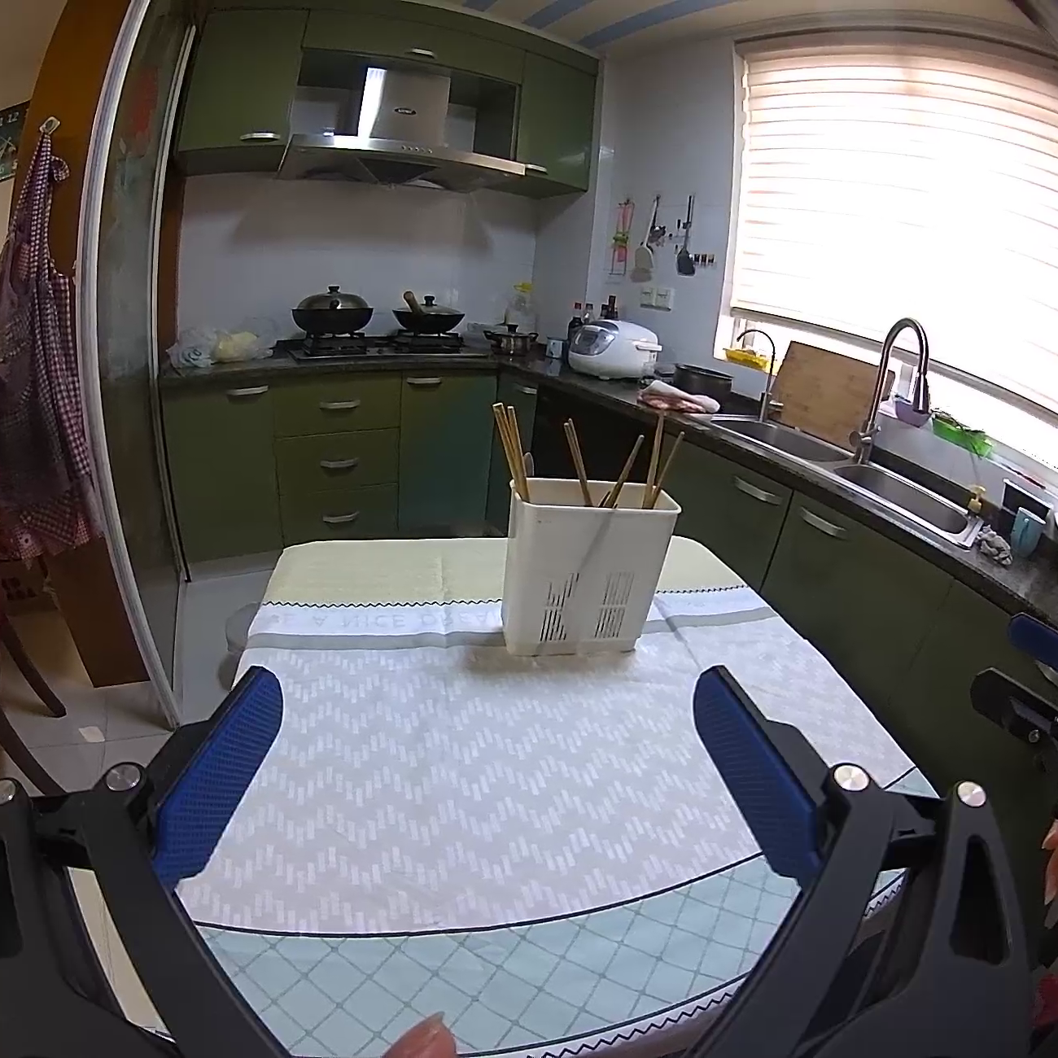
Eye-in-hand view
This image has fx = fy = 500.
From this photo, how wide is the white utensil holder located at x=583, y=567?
about 14.1 cm

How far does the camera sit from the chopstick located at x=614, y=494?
about 39.2 cm

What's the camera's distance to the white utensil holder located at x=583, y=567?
about 42.1 cm

